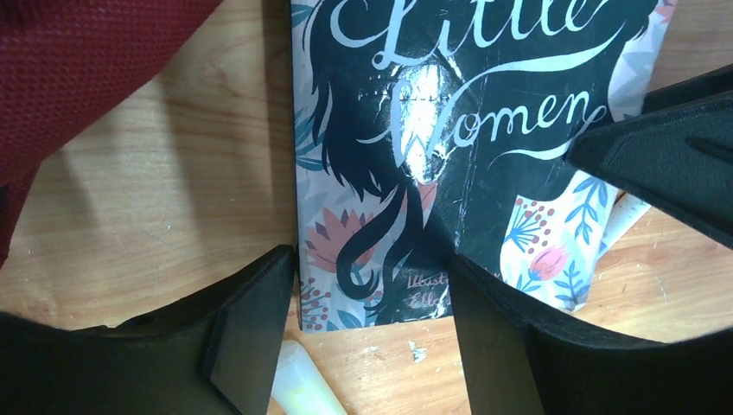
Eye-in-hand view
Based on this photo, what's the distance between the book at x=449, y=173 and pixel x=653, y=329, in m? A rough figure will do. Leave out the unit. 0.24
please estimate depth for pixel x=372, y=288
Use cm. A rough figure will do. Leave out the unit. 15
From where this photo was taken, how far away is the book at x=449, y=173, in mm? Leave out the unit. 134
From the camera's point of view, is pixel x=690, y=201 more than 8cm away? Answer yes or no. Yes.
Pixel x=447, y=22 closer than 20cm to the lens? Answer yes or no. Yes.
